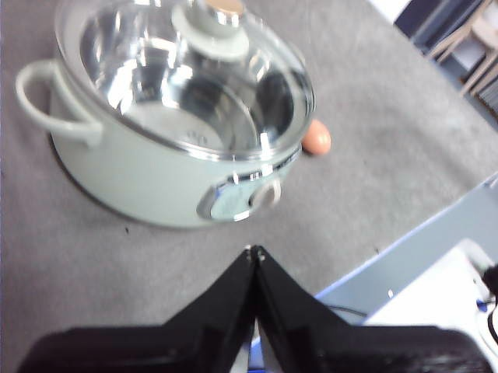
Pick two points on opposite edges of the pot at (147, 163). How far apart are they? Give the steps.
Physical size ≈ 24.3 cm
Edge pixels: (26, 114), (312, 114)
Size in the image = 312 - 26 = 286 px
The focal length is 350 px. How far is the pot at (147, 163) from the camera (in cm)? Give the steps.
Depth = focal length * physical size / size in the image = 350 * 24.3 / 286 = 29.7 cm
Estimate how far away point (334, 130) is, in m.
0.591
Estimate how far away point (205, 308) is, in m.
0.086
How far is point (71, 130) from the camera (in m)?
0.249
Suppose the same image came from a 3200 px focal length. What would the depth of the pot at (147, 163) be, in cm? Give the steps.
Depth = focal length * physical size / size in the image = 3200 * 24.3 / 286 = 271.9 cm
